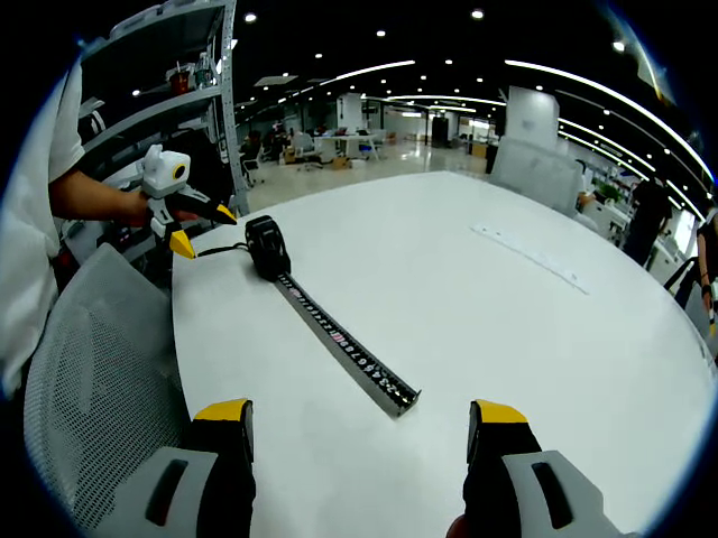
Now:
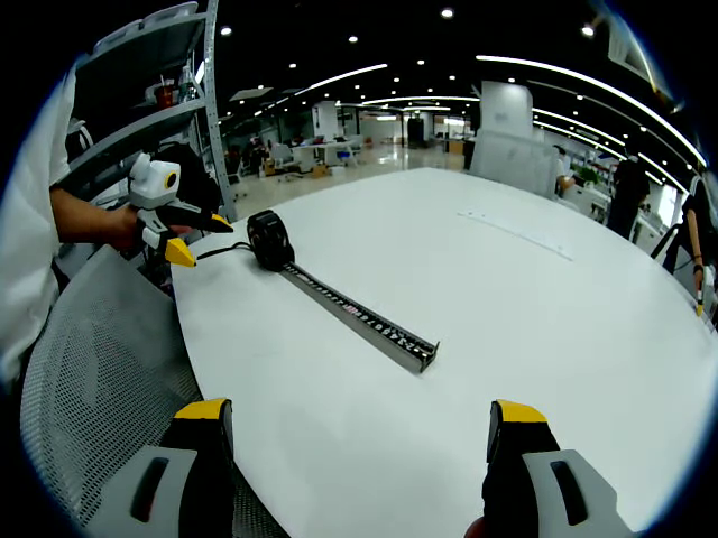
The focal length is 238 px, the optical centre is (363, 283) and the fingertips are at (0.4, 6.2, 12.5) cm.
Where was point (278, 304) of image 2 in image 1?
[269, 316]
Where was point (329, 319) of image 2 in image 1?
[315, 343]
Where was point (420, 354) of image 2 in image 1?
[399, 399]
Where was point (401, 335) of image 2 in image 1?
[384, 374]
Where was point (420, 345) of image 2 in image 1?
[401, 388]
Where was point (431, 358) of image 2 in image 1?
[410, 404]
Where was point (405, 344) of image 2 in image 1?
[386, 385]
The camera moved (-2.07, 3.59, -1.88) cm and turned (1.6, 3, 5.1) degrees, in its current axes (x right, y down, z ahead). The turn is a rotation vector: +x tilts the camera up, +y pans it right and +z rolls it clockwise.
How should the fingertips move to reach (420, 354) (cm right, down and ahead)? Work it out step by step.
Match in image 1: (399, 399)
Lens distortion: too large to triangulate
Depth ≈ 19.5 cm
Right of the camera ≈ 4.9 cm
Down from the camera ≈ 6.2 cm
From the fingertips = (right, down, depth) - fingertips = (4.9, 6.2, 19.5) - (0.4, 6.2, 12.5) = (4.5, 0.0, 7.0) cm
Is that point where the fingertips would close? no
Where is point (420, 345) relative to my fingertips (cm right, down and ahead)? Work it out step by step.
Match in image 1: (401, 388)
Lens distortion: too large to triangulate
Depth ≈ 20.4 cm
Right of the camera ≈ 5.1 cm
Down from the camera ≈ 5.5 cm
From the fingertips = (right, down, depth) - fingertips = (5.1, 5.5, 20.4) - (0.4, 6.2, 12.5) = (4.7, -0.7, 7.9) cm
Is that point where the fingertips would close? no
